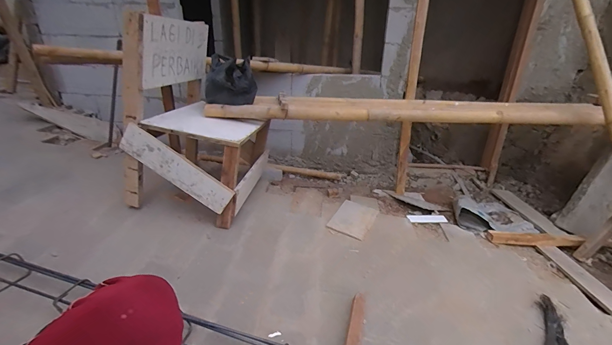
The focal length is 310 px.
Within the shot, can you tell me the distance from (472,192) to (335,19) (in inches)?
69.66

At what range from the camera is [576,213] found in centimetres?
160.6

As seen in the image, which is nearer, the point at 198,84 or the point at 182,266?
the point at 182,266

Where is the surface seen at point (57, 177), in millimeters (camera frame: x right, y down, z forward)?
(-1146, 23, 1414)

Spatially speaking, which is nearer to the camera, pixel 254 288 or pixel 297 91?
pixel 254 288

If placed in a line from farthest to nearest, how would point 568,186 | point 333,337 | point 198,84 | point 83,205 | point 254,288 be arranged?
point 568,186 > point 198,84 > point 83,205 > point 254,288 > point 333,337

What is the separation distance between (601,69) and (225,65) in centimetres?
162.4

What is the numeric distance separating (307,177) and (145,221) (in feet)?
3.691

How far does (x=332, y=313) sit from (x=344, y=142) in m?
1.421

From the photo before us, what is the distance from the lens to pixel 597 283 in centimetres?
121.1

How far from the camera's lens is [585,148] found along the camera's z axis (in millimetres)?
1835

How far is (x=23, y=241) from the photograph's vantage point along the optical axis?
1.110 m

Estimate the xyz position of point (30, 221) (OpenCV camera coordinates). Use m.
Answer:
(-1.056, 0.189, 1.180)

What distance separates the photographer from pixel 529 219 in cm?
173.3

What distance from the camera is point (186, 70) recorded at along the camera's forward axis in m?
1.371

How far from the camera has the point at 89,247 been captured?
1.132 m

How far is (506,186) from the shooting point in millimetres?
2122

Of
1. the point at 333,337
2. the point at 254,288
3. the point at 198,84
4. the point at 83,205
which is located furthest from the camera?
the point at 198,84

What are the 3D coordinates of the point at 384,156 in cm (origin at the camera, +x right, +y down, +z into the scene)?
(56.4, -11.6, 222.1)

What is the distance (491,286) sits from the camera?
1.142 m

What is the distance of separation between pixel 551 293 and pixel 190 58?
1.745m

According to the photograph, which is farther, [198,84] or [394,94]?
[394,94]

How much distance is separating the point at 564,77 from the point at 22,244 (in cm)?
276.6
